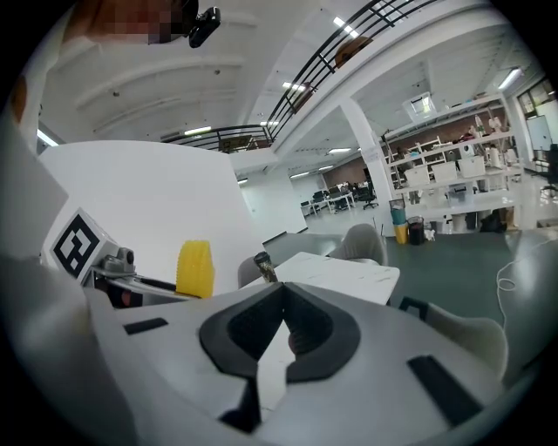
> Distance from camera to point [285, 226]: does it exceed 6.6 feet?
yes
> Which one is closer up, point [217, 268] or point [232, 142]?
point [217, 268]
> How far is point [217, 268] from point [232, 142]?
11.8 feet
